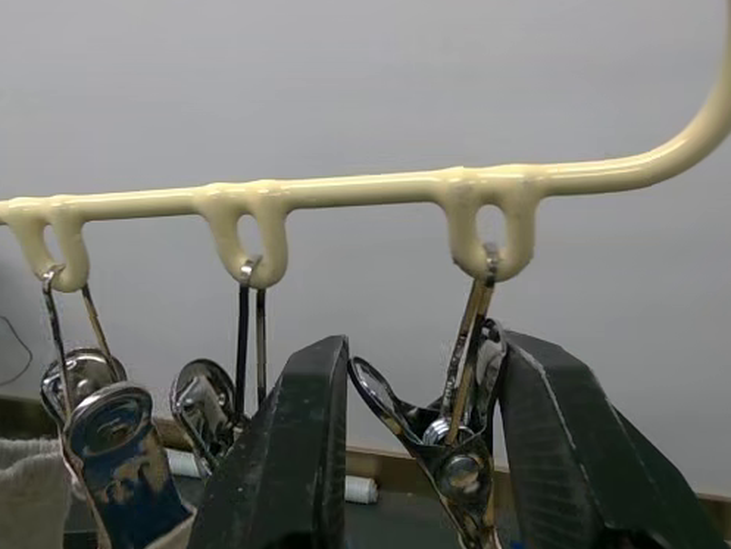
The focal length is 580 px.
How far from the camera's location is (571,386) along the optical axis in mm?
77

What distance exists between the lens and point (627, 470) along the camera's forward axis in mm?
64

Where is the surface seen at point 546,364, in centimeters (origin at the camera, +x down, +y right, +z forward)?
(1.3, 2.6, 8.2)

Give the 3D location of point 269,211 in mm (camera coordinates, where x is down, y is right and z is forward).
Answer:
(-13, -20, 122)

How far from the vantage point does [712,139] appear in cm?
9.7

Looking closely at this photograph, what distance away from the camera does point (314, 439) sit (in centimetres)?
6.9

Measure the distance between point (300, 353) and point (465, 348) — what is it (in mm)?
35

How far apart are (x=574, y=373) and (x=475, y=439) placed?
33 millimetres

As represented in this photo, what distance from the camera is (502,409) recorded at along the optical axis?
98 millimetres

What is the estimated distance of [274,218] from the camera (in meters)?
0.122

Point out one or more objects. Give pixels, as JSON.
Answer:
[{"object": "small dark metal clip", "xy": [450, 477]}]

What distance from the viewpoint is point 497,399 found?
103 millimetres

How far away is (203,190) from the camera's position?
122 mm
